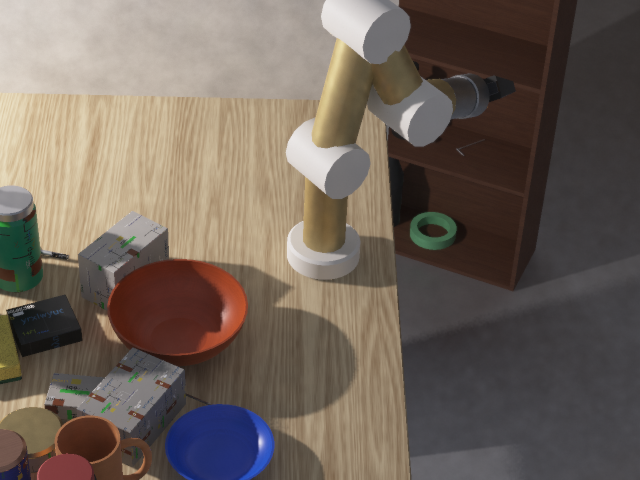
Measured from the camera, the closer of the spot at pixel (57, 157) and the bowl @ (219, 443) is the bowl @ (219, 443).
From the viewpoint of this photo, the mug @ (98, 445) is 1.87 meters away.
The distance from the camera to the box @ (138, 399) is 1.92 meters.
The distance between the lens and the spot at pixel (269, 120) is 2.47 meters.
